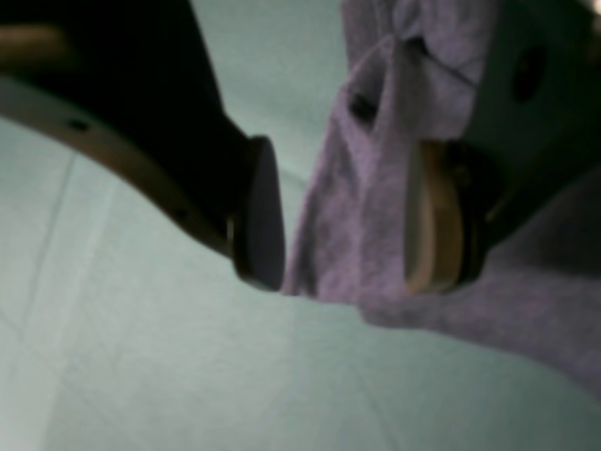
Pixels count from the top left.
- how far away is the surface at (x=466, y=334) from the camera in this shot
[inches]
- 7.1 inches
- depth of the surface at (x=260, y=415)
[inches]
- 9.9 inches
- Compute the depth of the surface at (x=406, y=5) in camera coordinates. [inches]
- 7.9 inches
